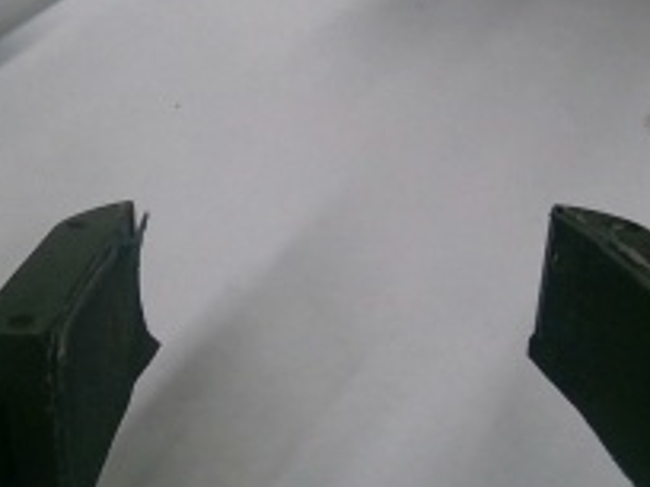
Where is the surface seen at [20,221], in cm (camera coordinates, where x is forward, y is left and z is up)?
(13.6, 6.2, 0.5)

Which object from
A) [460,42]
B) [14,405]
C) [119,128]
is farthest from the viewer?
[460,42]

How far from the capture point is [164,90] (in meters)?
0.161

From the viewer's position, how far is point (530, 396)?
148 millimetres

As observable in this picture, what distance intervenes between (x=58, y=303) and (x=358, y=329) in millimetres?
85

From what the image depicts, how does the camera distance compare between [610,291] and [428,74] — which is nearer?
[610,291]

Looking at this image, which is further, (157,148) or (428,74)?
(428,74)

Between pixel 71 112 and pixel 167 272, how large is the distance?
1.76 inches

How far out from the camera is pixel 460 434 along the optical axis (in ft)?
0.458

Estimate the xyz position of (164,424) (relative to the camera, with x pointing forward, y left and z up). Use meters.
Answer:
(0.125, 0.030, -0.033)

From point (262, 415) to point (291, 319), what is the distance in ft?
0.068

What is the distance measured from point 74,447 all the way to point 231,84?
0.116 m

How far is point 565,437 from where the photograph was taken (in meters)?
0.145

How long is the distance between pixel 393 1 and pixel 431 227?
7.2cm

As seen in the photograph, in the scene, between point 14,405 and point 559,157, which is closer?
point 14,405

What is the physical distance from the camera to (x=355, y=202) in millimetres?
160

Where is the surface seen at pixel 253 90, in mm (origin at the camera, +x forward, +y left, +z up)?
(167, 18, 37)

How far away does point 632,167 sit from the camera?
0.186 metres

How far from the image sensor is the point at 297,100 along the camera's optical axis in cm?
17.0

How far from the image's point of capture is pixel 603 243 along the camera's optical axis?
77mm

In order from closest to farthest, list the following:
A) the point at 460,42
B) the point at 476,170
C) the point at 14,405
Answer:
the point at 14,405 → the point at 476,170 → the point at 460,42

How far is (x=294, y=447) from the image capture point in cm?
13.0

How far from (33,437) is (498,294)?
0.376ft
